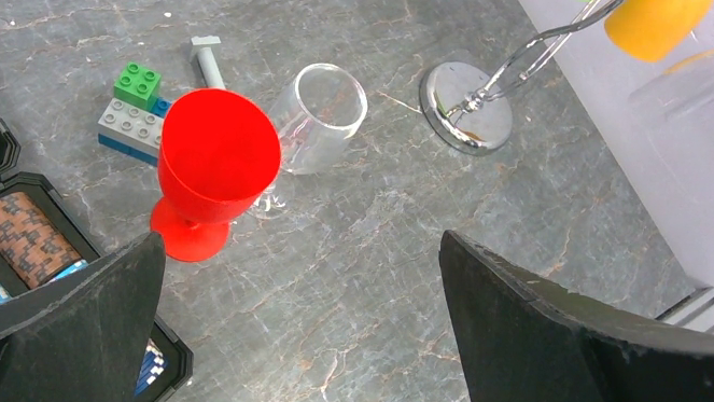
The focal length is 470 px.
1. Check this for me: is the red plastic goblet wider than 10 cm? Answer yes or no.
No.
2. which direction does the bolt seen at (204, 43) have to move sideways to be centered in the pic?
Right.
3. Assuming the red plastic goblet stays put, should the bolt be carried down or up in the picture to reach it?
Down.
